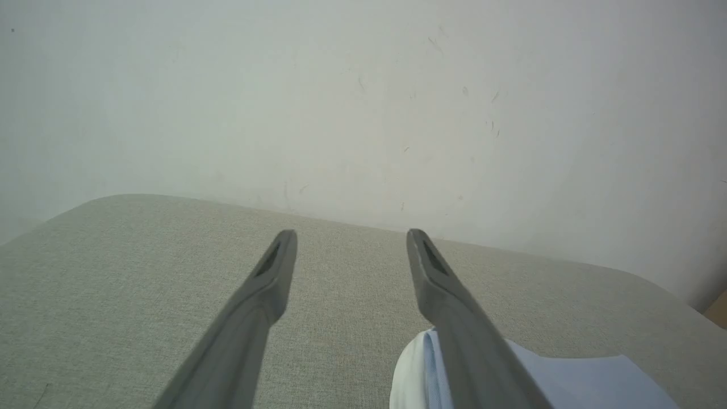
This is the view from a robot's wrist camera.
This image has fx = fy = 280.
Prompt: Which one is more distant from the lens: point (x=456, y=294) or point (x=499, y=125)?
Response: point (x=499, y=125)

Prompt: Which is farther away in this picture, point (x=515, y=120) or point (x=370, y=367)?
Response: point (x=515, y=120)

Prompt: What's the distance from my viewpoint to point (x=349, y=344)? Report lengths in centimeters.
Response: 24.3

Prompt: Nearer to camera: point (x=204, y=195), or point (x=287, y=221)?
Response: point (x=287, y=221)

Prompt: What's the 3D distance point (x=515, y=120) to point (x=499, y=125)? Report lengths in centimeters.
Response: 3.3

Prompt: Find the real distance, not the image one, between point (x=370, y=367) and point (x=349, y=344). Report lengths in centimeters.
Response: 2.6

